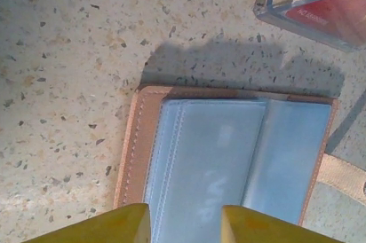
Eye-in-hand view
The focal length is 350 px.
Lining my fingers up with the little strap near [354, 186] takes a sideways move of 114 mm to the right.
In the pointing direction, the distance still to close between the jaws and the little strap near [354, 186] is 114 mm.
